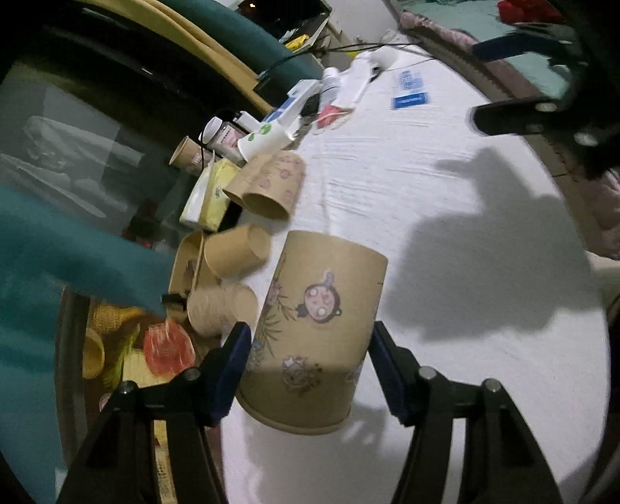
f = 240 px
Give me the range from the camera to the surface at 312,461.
about 0.185 m
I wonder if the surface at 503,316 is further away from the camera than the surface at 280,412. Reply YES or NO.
YES
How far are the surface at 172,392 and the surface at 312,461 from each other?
about 0.222 m
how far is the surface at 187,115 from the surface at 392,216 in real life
about 0.981 m
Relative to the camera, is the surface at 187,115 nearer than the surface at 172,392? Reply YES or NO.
NO
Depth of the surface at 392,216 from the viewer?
about 0.239 m
